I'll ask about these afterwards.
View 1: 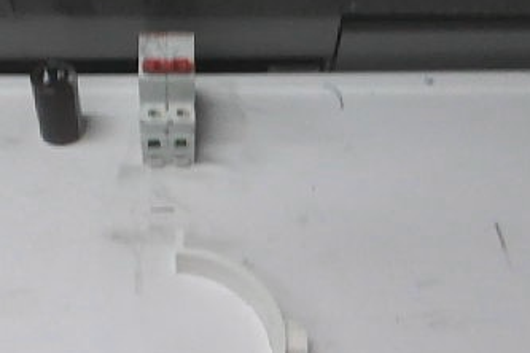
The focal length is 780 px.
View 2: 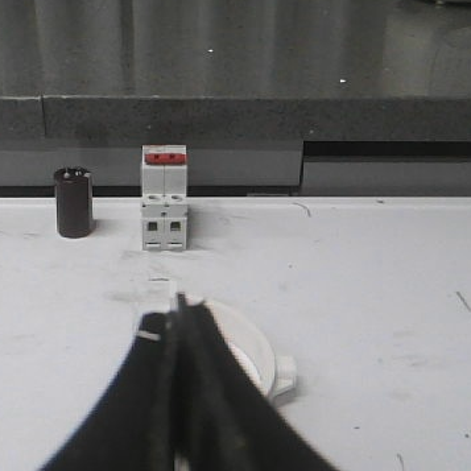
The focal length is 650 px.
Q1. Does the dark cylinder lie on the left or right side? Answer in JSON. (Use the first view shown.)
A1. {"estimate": "left"}

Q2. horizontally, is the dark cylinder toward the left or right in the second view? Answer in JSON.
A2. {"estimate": "left"}

